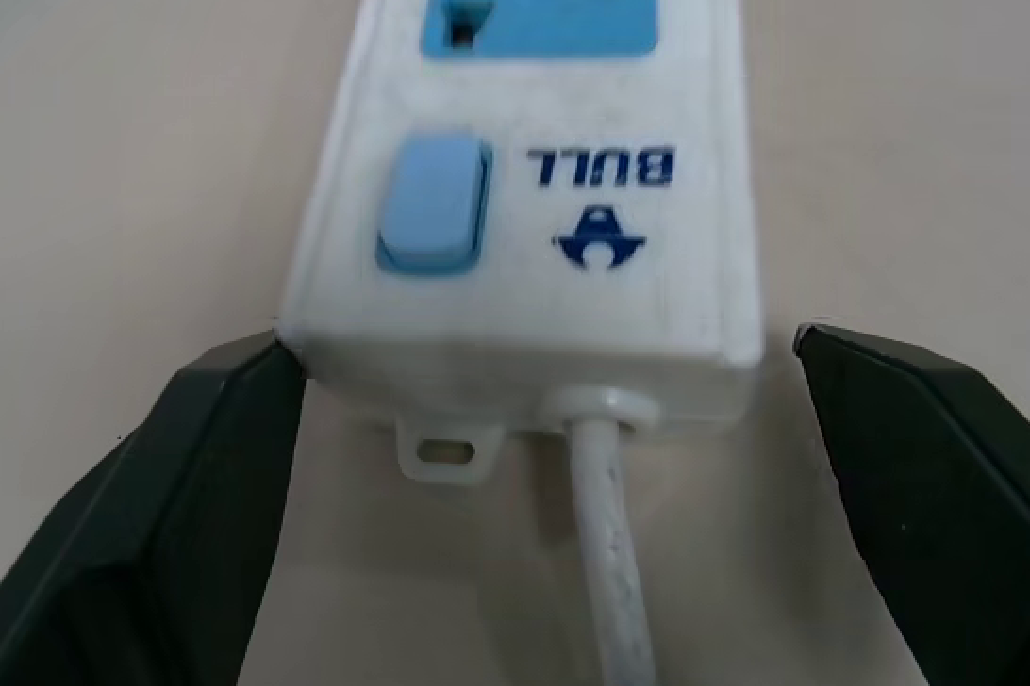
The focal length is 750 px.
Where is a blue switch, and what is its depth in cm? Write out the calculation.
Pixel: (434, 212)
Edge pixels: (388, 199), (483, 211)
Size in pixels = sqrt((483 - 388)**2 + (211 - 199)**2) = 96 px
Physical size ~ 1.2 cm
Distance from the camera = focal length * physical size / size in pixels = 750 * 1.2 / 96 = 9.4 cm
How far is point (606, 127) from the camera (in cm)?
9.5
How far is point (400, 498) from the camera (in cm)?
10.6
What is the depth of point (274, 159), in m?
0.136
